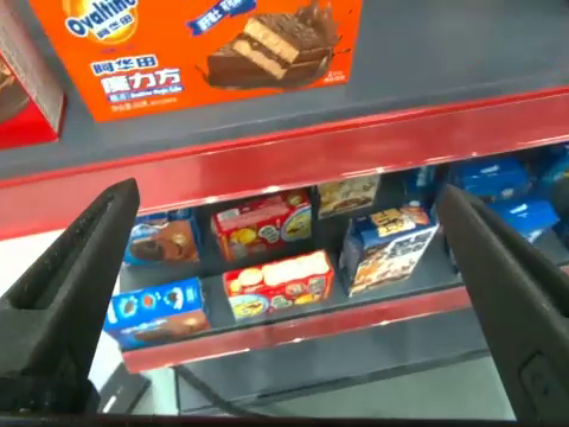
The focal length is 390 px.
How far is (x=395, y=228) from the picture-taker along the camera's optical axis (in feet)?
1.598

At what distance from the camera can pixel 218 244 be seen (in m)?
0.606

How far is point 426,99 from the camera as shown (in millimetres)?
261

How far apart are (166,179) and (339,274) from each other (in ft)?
1.309

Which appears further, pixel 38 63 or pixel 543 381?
pixel 38 63

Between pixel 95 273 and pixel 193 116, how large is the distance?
6.72 inches

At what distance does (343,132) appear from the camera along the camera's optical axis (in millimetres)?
250

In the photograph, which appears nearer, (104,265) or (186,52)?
(104,265)

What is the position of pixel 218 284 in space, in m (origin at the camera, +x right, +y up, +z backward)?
(-0.097, -0.105, -0.573)

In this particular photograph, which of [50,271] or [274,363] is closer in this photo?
[50,271]

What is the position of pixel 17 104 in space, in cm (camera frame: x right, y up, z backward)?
(-15.1, 6.2, -21.1)

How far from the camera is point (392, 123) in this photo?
25.5 cm

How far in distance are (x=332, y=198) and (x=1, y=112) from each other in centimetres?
45.6

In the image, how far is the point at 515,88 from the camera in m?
0.270

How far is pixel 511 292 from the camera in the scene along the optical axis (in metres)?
0.089

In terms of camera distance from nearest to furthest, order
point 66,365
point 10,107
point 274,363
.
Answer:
point 66,365 < point 10,107 < point 274,363

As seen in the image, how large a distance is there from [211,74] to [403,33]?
0.509 ft

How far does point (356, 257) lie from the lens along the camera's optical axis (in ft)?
1.685

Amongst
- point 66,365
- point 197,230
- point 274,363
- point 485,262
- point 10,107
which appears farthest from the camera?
point 274,363

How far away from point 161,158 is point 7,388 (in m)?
0.187

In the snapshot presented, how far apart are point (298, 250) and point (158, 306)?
0.774ft

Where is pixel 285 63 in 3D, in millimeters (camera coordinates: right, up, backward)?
(0, 90, -237)

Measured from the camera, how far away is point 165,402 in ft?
2.965
